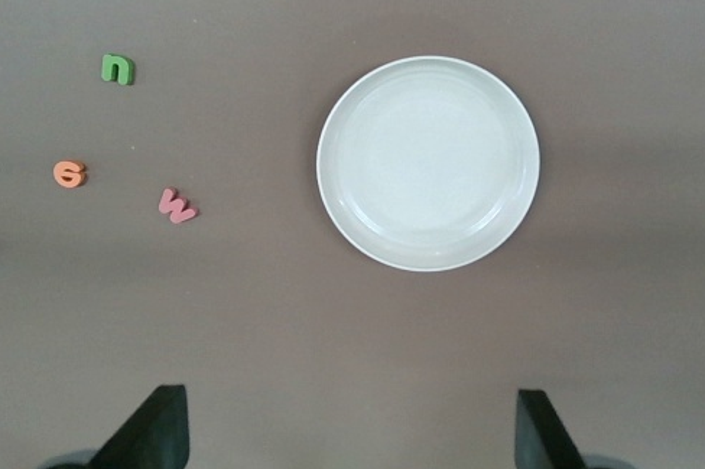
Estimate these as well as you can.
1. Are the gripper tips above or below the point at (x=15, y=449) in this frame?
above
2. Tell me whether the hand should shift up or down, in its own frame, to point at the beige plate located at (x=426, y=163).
up
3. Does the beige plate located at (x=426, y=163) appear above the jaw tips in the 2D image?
yes
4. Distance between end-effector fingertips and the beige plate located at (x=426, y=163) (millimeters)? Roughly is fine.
369
